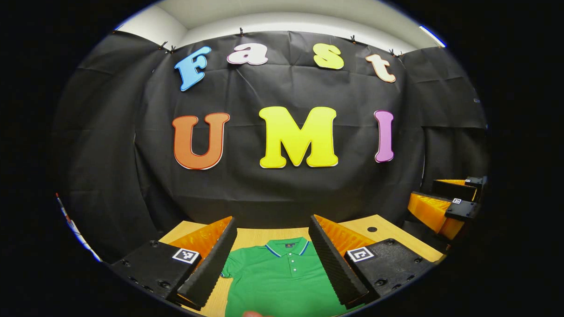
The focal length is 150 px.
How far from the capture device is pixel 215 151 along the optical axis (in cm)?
60.6

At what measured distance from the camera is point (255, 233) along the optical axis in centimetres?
57.4

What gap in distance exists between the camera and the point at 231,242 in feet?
0.373

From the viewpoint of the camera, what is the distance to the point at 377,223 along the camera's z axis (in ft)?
1.860

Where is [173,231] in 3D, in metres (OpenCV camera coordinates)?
(-0.489, 0.381, 0.460)

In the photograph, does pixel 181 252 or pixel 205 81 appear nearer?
pixel 181 252

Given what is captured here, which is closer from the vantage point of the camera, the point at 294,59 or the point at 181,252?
the point at 181,252

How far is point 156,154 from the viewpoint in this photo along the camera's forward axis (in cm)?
54.2

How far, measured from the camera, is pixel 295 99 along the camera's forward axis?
0.618 metres

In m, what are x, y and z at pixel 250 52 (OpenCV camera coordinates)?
(-0.157, -0.647, 0.589)

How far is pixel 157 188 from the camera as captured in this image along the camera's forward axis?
55.5cm

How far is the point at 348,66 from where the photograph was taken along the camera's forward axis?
2.080 ft

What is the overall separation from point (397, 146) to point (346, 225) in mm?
551

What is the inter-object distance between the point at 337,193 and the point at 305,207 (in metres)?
0.163

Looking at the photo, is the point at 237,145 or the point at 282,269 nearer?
the point at 282,269

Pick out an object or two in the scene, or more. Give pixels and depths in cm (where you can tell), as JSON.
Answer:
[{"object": "table", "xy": [388, 232], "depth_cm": 46.6}, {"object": "green short-sleeved polo shirt", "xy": [276, 281]}]

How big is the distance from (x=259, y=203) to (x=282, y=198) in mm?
103

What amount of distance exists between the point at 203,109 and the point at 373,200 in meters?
1.001
